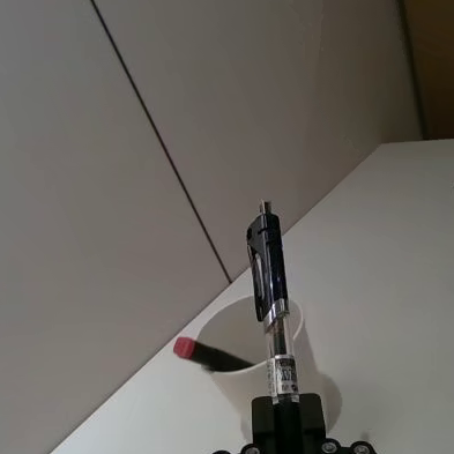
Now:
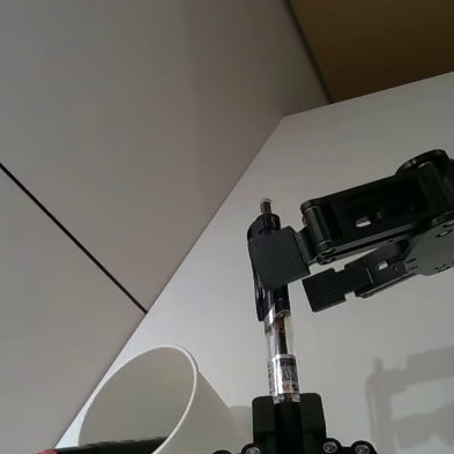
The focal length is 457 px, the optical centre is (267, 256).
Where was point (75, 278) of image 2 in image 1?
[183, 236]
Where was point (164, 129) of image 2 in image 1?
[280, 129]
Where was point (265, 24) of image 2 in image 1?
[382, 58]
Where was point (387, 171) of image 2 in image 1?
out of view
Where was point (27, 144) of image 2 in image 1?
[175, 116]
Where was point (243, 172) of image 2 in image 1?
[334, 183]
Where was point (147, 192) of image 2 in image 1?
[254, 179]
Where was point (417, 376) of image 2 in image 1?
out of view
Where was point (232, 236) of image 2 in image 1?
[321, 229]
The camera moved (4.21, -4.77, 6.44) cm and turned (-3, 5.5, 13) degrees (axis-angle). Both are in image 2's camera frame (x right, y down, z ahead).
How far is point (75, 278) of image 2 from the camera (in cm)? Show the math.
Match in image 1: (183, 236)
Lens distortion: small
With the camera's turn undone = (183, 236) rotated by (3, -5.5, -13) degrees = (132, 236)
Disparity in x = 132 - 75 = 57 px
Pixels from centre = 132 - 267 = -135 px
Depth = (focal length * move right - pixels from centre * move ahead) / disparity = (457 * 4.21 - (-135) * 6.44) / 57 = (1923.97 - (-869.4)) / 57 = 2793.37 / 57 = 49.0 cm
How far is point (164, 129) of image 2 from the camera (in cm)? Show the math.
Match in image 1: (280, 129)
Lens distortion: small
With the camera's turn undone = (280, 129) rotated by (3, -5.5, -13) degrees = (204, 108)
Disparity in x = 204 - 164 = 40 px
Pixels from centre = 204 - 267 = -63 px
Depth = (focal length * move right - pixels from centre * move ahead) / disparity = (457 * 4.21 - (-63) * 6.44) / 40 = (1923.97 - (-405.72)) / 40 = 2329.69 / 40 = 58.2 cm
